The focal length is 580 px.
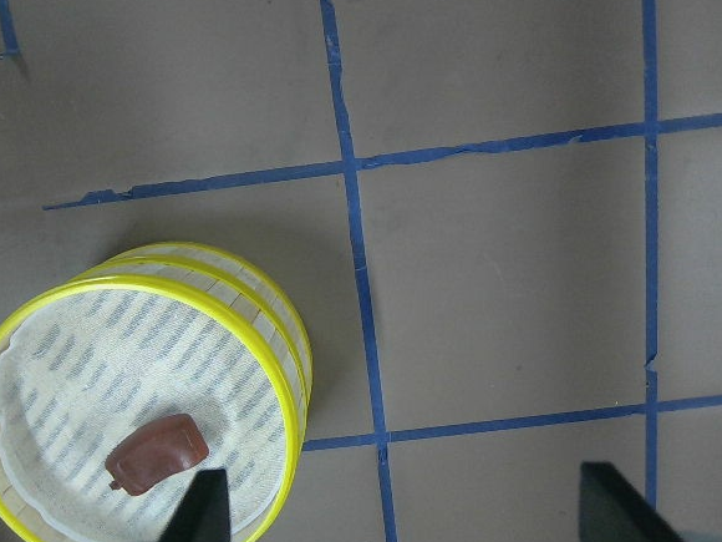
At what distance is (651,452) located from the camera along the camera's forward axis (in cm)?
51.7

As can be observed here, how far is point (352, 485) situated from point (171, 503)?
16.5cm

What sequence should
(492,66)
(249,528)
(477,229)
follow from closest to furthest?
(249,528) → (492,66) → (477,229)

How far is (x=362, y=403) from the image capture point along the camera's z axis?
50.6 cm

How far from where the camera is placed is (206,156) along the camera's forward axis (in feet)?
1.498

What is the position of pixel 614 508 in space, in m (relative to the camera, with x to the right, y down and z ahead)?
(0.055, 0.052, 0.126)

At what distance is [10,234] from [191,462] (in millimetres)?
241

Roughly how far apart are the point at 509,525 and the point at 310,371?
239 mm

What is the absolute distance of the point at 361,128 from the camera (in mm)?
452

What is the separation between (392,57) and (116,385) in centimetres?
31.5

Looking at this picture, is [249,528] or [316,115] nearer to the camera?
[249,528]

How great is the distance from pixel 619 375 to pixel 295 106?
13.89 inches

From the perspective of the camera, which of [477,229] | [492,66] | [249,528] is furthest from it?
[477,229]

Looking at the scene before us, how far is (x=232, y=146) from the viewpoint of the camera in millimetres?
455

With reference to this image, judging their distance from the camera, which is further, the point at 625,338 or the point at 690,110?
the point at 625,338

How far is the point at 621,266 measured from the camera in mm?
477

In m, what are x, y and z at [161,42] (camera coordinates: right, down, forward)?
(-0.151, -0.173, 0.437)

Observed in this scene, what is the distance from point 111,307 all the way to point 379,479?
27.9 centimetres

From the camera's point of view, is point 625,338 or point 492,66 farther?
point 625,338

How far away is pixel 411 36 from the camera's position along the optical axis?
0.436 m

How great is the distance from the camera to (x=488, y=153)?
45.6 centimetres

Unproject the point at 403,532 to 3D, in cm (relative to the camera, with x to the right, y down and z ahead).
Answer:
(4.0, 24.2, 53.6)

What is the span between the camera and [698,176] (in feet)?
1.511
